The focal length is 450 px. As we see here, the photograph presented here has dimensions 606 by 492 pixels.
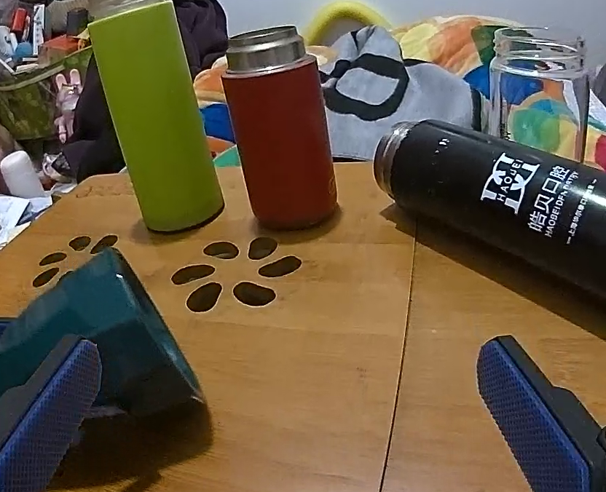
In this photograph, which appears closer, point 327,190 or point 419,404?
point 419,404

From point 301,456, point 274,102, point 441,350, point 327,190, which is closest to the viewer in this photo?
point 301,456

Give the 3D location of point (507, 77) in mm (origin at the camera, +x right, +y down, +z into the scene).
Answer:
(126, -101, 241)

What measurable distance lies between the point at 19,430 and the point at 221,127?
2.439 ft

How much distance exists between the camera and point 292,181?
11.09 inches

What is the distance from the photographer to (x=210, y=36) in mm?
1014

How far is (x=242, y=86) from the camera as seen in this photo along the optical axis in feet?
0.82

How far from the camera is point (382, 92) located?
1.854ft

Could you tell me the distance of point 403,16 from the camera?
157.3cm

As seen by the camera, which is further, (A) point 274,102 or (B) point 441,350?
(A) point 274,102

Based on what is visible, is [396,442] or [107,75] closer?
[396,442]

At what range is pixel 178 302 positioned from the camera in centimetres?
25.6

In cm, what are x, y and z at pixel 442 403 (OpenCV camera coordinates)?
(5.8, 6.6, 17.4)

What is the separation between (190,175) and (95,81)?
86.7cm

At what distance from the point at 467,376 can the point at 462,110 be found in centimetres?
40.7

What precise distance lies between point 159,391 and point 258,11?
72.28 inches

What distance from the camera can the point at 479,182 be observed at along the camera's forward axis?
0.22 m

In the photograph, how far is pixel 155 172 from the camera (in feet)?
0.99

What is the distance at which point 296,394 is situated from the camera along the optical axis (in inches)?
7.46

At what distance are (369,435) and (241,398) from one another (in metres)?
0.06

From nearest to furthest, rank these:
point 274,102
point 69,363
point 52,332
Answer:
1. point 69,363
2. point 52,332
3. point 274,102

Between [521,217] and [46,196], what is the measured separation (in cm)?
97.8

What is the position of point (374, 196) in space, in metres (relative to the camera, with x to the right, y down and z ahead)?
(0.052, -0.036, 0.327)
